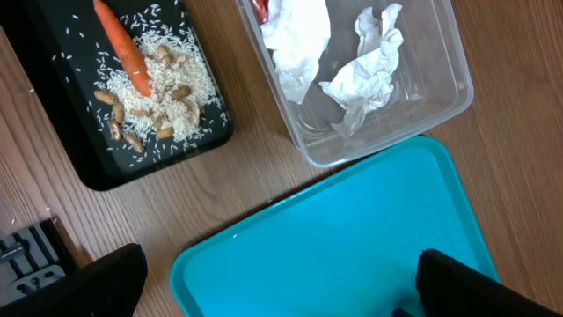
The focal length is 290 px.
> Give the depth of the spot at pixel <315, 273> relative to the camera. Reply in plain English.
From the lens, the spot at pixel <315, 273> is about 40.2 cm away.
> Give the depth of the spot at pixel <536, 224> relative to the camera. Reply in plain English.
From the lens, the spot at pixel <536, 224> is about 43.0 cm away.
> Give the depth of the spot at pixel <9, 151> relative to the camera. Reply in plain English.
From the lens, the spot at pixel <9, 151> is about 34.3 cm away.
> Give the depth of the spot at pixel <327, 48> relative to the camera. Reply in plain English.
From the lens, the spot at pixel <327, 48> is about 36.1 cm away.
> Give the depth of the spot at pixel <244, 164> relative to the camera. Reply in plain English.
From the lens, the spot at pixel <244, 164> is about 37.5 cm away.
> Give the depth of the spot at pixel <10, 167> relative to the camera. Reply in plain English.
From the lens, the spot at pixel <10, 167> is about 34.5 cm away.
